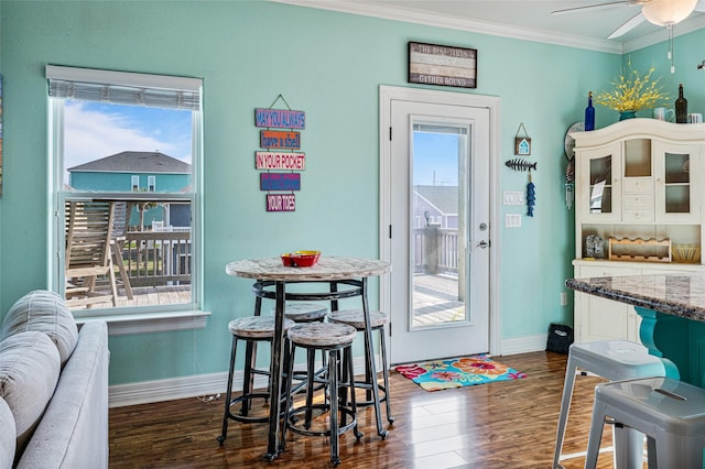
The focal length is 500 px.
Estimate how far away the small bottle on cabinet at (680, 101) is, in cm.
385.2
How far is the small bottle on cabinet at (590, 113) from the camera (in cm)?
418.0
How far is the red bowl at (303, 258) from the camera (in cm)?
252.7
